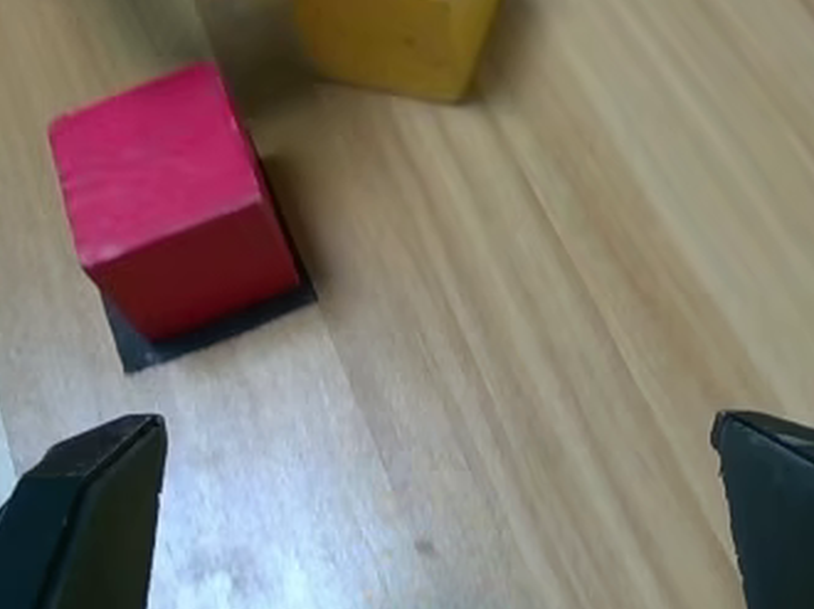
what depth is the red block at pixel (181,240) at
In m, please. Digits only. 0.201
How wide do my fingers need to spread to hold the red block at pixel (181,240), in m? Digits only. 0.041
